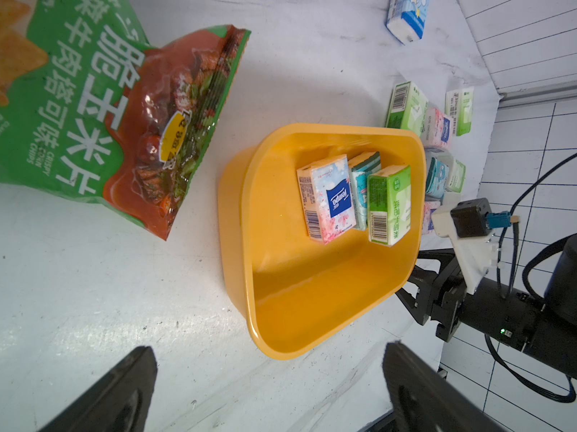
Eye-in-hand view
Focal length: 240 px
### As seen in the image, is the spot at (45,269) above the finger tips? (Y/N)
Y.

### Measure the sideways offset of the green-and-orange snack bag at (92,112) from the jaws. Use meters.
0.074 m to the left.

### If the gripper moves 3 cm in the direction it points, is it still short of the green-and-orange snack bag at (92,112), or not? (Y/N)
Y.

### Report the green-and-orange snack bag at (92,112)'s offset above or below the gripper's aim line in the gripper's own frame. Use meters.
0.079 m up.

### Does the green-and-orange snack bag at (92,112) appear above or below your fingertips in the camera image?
Above.

